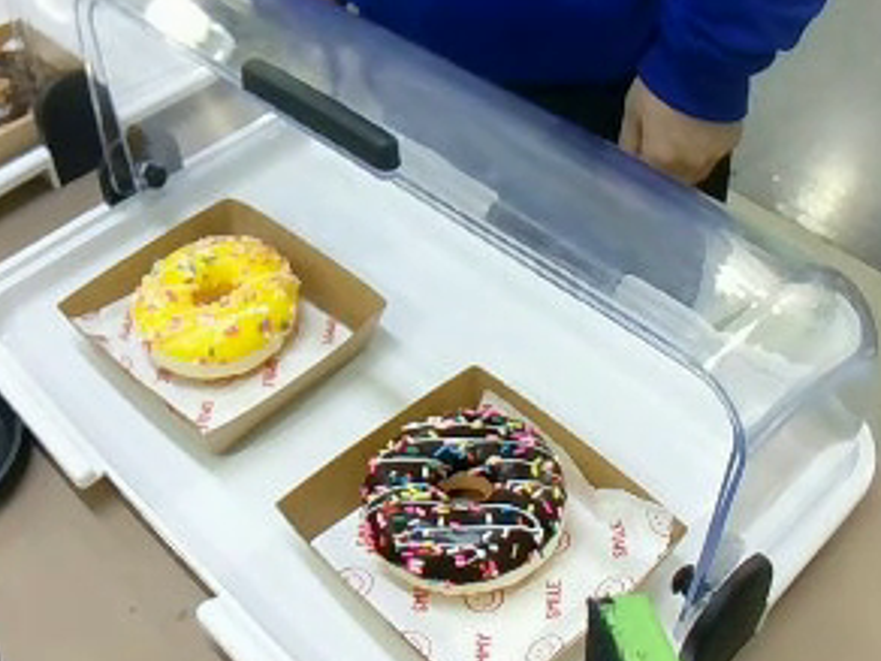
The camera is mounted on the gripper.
1. To group a napkin with the yellow donut, which side of the photo, left or right, should it be placed on?
Left.
2. Moving the yellow donut away from the photo's centre by pulling: which side is the puller on, left or right?
Left.
